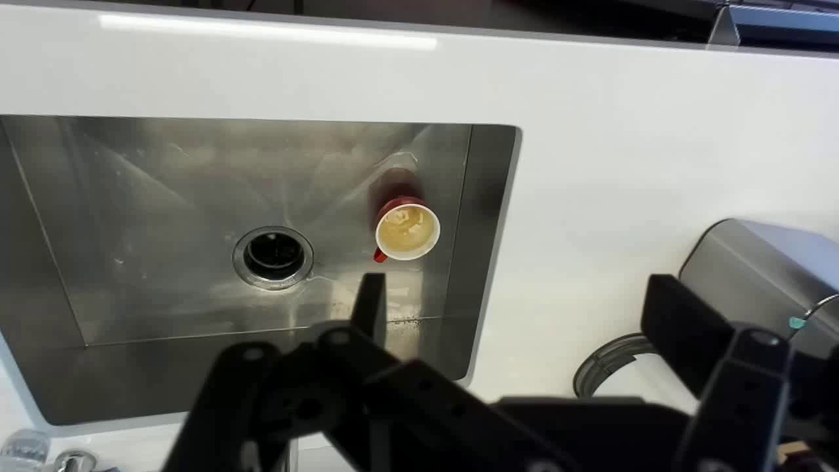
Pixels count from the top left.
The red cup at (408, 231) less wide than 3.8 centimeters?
no

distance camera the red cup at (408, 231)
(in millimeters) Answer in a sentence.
Looking through the camera, the red cup at (408, 231) is about 716 millimeters away.

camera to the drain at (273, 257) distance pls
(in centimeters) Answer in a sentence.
The range from the camera to the drain at (273, 257) is 72.8 centimeters.

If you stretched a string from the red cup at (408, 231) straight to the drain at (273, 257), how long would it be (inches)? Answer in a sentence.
The direct distance between the red cup at (408, 231) and the drain at (273, 257) works out to 8.3 inches.

